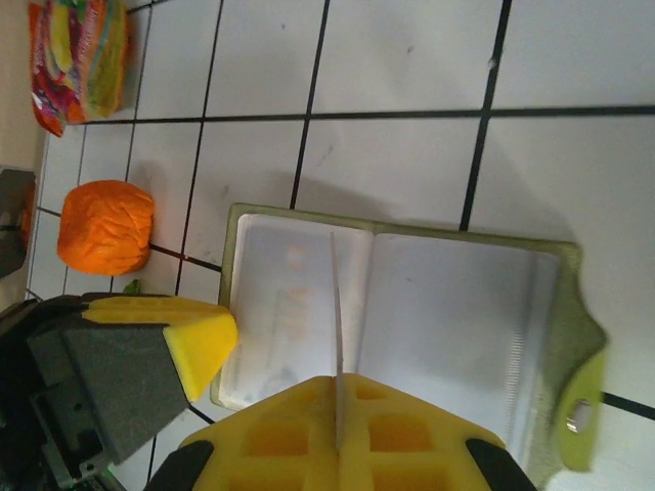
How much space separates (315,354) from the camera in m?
0.188

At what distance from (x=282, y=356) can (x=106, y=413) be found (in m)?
0.076

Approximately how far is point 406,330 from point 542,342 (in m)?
0.052

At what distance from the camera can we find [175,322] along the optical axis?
16.7 centimetres

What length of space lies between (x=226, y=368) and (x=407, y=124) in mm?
148

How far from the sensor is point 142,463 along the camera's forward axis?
1.025ft

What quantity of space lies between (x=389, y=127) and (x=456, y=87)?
35 millimetres

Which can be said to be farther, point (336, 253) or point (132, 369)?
point (336, 253)

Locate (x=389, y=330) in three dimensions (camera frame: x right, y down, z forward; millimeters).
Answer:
(27, 36, 178)

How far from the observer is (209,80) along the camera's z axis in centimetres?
28.7

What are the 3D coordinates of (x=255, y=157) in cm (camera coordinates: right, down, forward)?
(-4.5, -5.8, 25.3)

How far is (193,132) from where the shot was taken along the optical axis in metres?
0.294

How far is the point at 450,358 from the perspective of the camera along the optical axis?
16.2 centimetres

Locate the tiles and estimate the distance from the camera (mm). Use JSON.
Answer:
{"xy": [409, 61], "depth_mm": 191}

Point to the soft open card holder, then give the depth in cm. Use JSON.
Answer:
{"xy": [450, 308], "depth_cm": 16.3}

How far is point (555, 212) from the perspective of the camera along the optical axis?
0.152m

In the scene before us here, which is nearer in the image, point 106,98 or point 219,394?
point 219,394

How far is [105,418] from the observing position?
0.508 feet

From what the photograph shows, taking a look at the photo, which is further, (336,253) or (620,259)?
(336,253)
